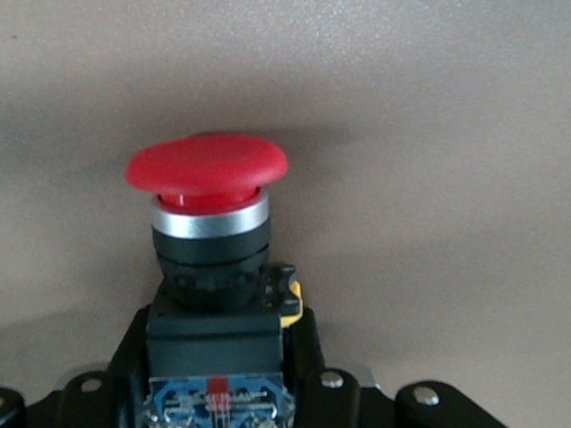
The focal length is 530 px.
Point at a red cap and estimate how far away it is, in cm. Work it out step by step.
Pixel: (215, 174)
Edge pixels: (125, 174), (284, 174)
Apparent span = 284 - 125 = 159 px
Real span ≈ 3.8 cm
Distance from the camera = focal length * real span / apparent span = 530 * 3.8 / 159 = 12.7 cm
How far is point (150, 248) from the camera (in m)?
0.152
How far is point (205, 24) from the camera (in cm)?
14.3
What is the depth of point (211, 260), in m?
0.125
